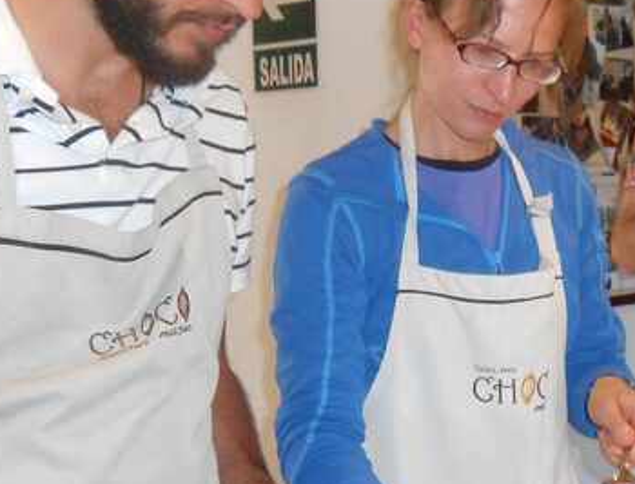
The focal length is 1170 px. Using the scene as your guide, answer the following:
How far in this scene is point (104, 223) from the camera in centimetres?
110

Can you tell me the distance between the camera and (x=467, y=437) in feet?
4.64

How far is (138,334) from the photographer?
1096 mm

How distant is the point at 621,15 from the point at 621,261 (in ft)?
4.49

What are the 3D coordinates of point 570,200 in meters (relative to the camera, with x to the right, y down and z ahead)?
(0.36, -0.06, 1.63)

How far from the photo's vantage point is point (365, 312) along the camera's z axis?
55.7 inches

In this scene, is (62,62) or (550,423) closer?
(62,62)

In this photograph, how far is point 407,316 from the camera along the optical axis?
1.41 metres

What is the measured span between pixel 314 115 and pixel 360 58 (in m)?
0.16

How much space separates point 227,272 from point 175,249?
115 mm

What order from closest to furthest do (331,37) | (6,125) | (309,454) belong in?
(6,125) < (309,454) < (331,37)

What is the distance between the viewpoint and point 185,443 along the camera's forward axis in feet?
3.72

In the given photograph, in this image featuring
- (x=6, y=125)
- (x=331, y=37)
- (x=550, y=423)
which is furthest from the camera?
(x=331, y=37)

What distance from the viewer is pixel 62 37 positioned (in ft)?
3.54

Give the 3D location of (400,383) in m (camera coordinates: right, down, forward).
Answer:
(0.10, 0.17, 1.41)

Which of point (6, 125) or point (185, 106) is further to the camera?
point (185, 106)

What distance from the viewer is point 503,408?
144cm

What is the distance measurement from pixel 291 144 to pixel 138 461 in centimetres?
171

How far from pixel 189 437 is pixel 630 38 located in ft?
7.78

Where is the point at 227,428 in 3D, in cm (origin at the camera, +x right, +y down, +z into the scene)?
(-10, 21, 134)

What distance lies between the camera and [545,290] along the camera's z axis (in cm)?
149

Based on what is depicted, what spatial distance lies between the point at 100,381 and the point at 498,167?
0.72 m
